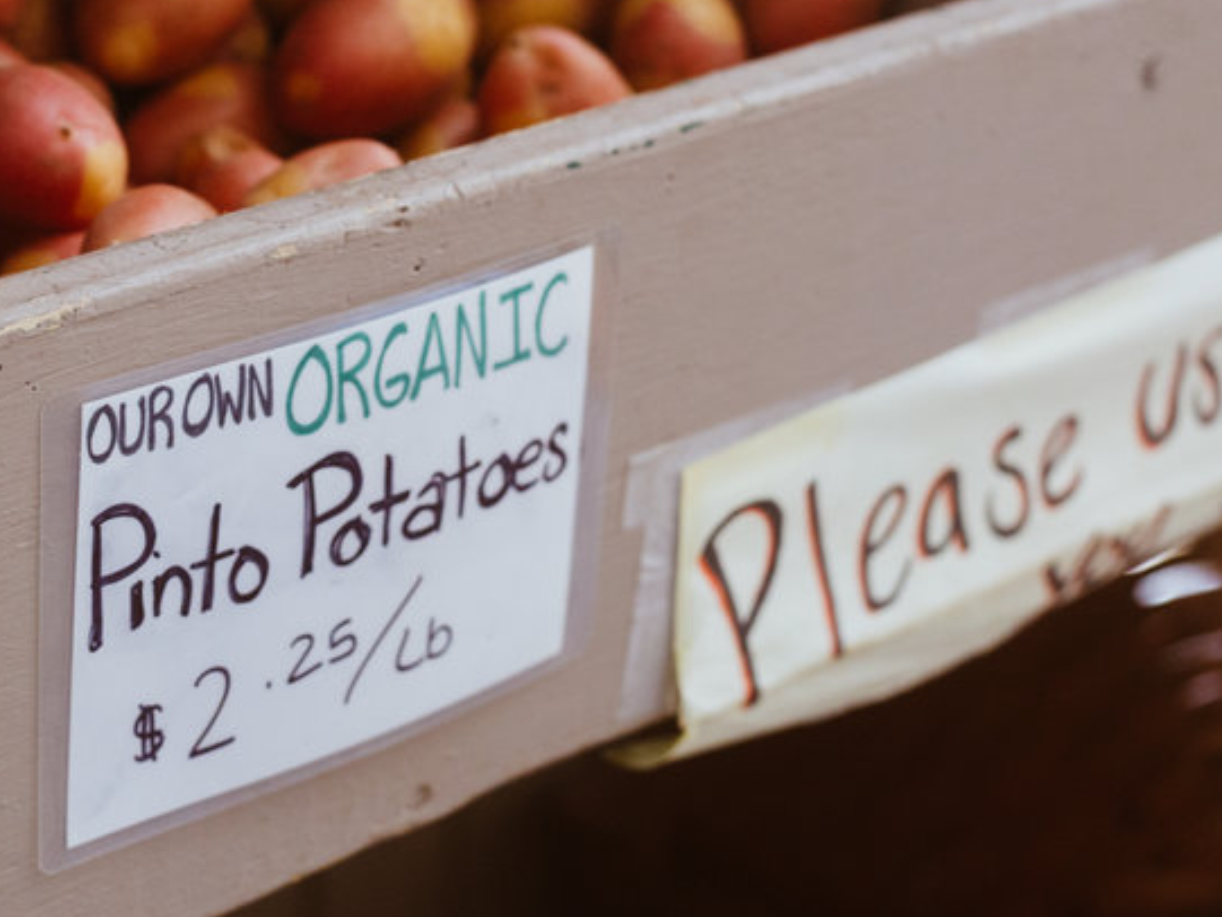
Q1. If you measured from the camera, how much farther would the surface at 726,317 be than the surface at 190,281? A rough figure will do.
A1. Around 14 cm deeper.

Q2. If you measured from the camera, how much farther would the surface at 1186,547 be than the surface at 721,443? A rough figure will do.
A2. Around 16 cm deeper.

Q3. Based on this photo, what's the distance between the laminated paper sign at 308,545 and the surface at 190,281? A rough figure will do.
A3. ~11 cm

